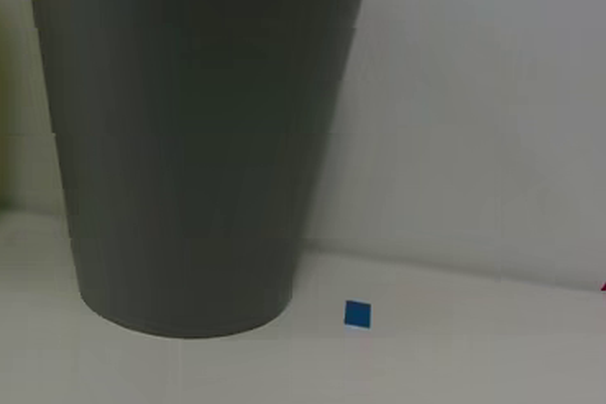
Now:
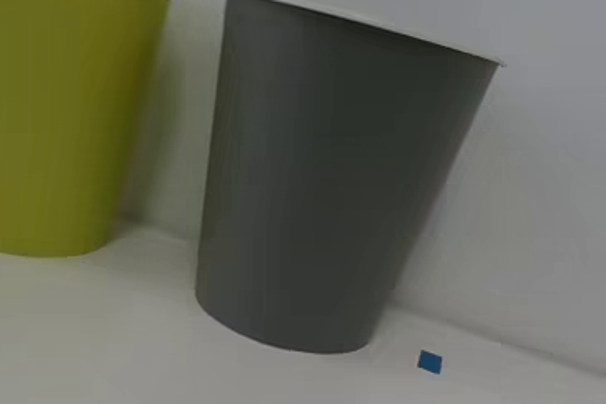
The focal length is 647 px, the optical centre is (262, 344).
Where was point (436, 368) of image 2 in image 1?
[365, 321]
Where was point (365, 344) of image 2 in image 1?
[284, 306]
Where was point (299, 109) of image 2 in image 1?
[142, 54]
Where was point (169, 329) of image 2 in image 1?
[53, 342]
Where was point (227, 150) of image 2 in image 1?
[71, 118]
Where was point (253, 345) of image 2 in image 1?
[156, 340]
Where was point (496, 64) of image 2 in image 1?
out of view
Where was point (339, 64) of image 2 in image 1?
out of view
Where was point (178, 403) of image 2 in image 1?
out of view
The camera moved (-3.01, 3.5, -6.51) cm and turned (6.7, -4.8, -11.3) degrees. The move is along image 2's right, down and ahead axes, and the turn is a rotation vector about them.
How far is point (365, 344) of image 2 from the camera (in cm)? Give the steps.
Same point in image 1: (284, 306)
Lens distortion: small
Corrected for the turn = (284, 306) rotated by (-6.7, 4.8, 11.3) degrees = (338, 392)
Disparity in y = 392 - 344 = 48 px
Pixels from centre = 392 - 344 = 48 px
Depth = (focal length * move down - pixels from centre * move ahead) / disparity = (647 * 3.5 - 48 * (-6.51)) / 48 = (2264.5 - (-312.48)) / 48 = 2576.98 / 48 = 53.7 cm
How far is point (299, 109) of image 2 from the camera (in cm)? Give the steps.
Same point in image 1: (142, 54)
Lens distortion: small
Corrected for the turn = (142, 54) rotated by (-6.7, 4.8, 11.3) degrees = (250, 131)
Disparity in x = 250 - 299 = -49 px
Pixels from centre = 250 - 262 = -12 px
Depth = (focal length * move right - pixels from centre * move ahead) / disparity = (647 * (-3.01) - (-12) * (-6.51)) / (-49) = (-1947.47 - 78.12) / (-49) = -2025.59 / (-49) = 41.3 cm
